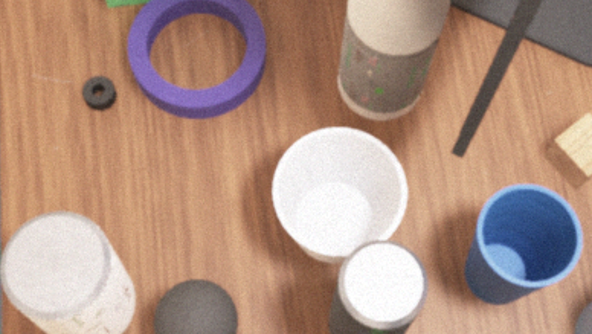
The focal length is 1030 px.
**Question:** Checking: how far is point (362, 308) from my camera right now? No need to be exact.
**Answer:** approx. 61 cm

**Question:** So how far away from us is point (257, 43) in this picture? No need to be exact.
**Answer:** approx. 78 cm

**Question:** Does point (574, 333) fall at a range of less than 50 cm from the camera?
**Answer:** no

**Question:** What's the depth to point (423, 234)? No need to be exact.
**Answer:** approx. 76 cm

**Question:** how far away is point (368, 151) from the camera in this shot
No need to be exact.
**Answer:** approx. 71 cm

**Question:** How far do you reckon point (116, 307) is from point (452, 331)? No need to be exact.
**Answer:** approx. 24 cm

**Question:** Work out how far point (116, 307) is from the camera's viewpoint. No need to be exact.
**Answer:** approx. 67 cm

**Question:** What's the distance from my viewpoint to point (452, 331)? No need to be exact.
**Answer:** approx. 74 cm

